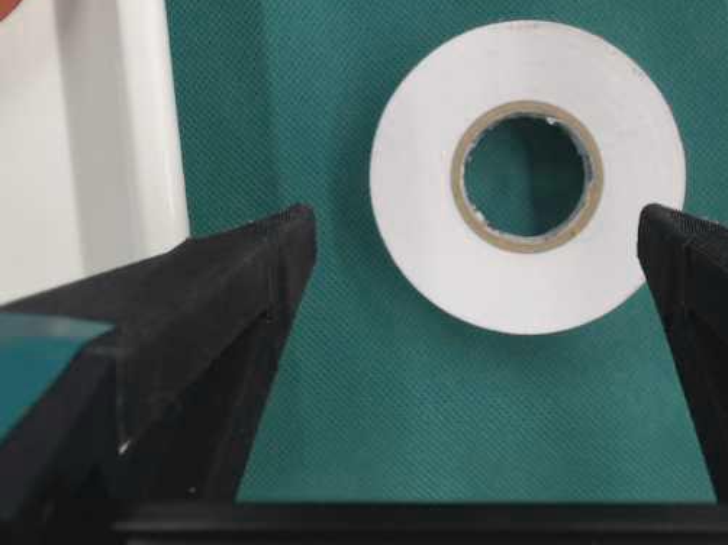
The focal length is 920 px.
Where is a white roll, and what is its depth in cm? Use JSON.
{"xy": [421, 176], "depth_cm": 22.4}
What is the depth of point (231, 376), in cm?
13.7
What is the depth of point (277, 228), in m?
0.15
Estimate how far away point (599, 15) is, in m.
0.24
